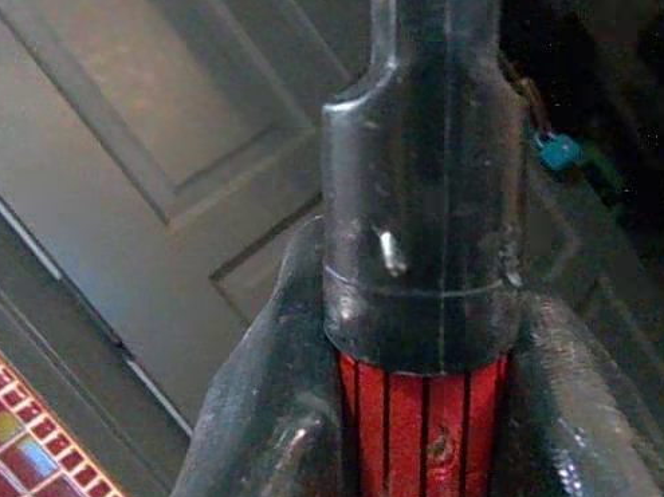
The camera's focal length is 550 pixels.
[request] Camera distance of the black end cap at pixel (424,220) (millimeters)? Use a full sentence.
[reply] The image puts the black end cap at pixel (424,220) at a depth of 57 millimetres.
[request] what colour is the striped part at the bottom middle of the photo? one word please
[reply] red
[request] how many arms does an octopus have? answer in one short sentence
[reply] an octopus has eight arms.
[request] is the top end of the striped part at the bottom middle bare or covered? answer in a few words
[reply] covered by another piece
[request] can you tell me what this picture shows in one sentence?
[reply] a close-up of a black cylinder-like piece over a red striped part, with dark shapes on either side and a grey panelled door-like surface behind.
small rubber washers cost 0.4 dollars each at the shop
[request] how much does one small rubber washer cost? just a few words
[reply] 0.4 dollars each
[request] Report the depth value at the spot at pixel (152,241). I need it in millimeters. Use a full sentence.
[reply] Seen from the camera, the spot at pixel (152,241) lies at a depth of 674 millimetres.
[request] Which of the spot at pixel (400,358) and the spot at pixel (107,94) is at the greater distance from the camera? Use a full sentence.
[reply] Of the spot at pixel (400,358) and the spot at pixel (107,94), the more distant from the viewpoint is the spot at pixel (107,94).
